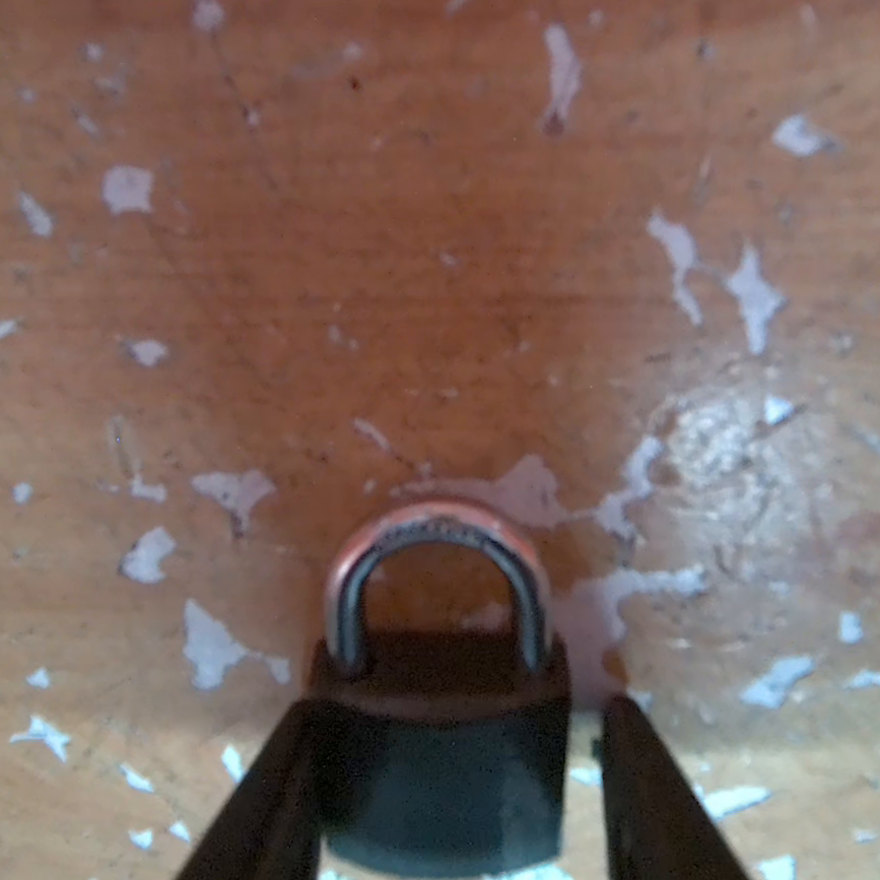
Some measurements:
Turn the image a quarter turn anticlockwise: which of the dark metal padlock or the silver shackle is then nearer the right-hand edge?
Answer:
the dark metal padlock
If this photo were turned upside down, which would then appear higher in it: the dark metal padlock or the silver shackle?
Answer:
the dark metal padlock
